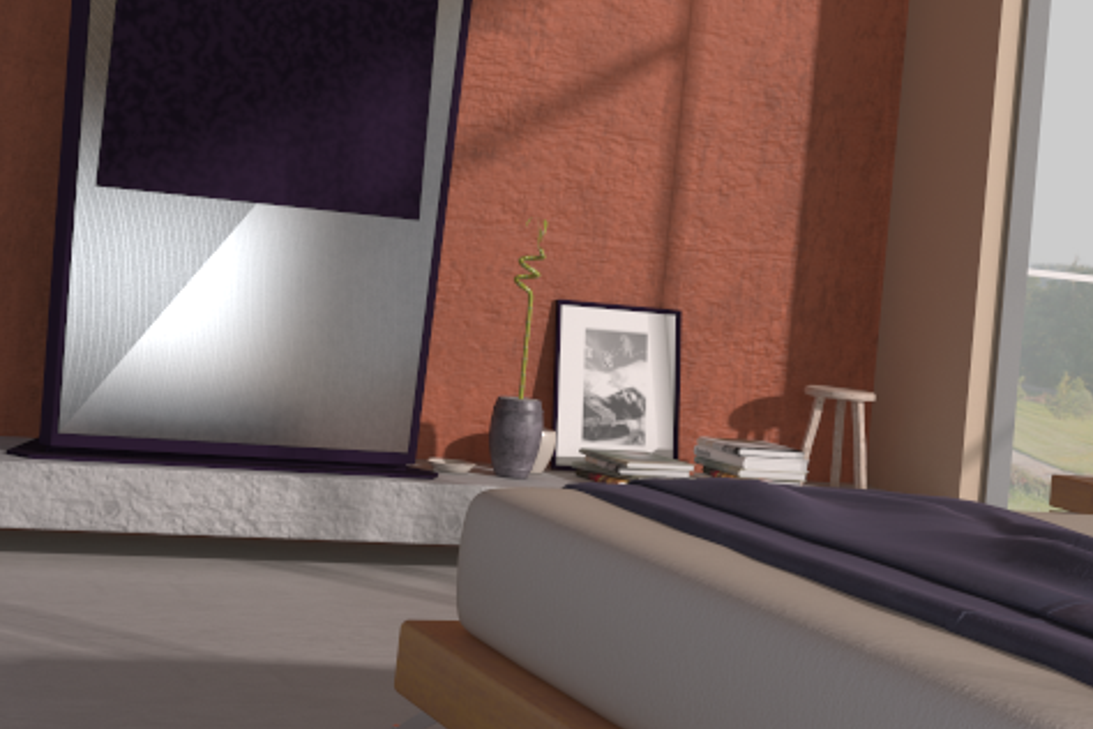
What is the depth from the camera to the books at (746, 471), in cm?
664.2
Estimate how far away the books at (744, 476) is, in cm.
662.1
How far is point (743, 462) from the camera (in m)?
6.625
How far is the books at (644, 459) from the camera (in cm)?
650.3
